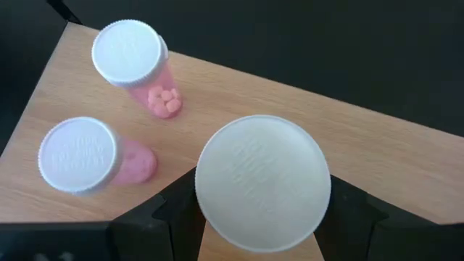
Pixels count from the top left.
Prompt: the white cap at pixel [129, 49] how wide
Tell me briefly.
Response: It's about 2.7 cm across.

